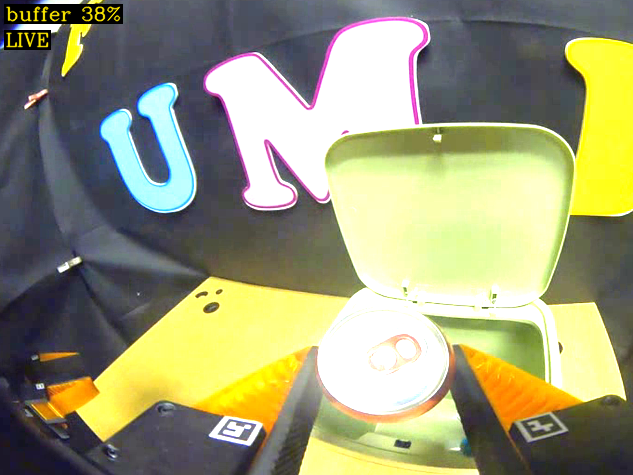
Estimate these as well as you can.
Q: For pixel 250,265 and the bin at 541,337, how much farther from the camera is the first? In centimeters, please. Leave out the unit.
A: 55
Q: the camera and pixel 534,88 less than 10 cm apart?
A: nope
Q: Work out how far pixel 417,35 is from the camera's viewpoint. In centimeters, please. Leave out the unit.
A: 25
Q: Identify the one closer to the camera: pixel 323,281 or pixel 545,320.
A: pixel 545,320
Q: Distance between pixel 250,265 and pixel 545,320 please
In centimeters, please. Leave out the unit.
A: 65
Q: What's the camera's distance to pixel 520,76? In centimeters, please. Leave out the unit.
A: 23
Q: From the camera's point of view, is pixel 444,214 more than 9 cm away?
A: yep
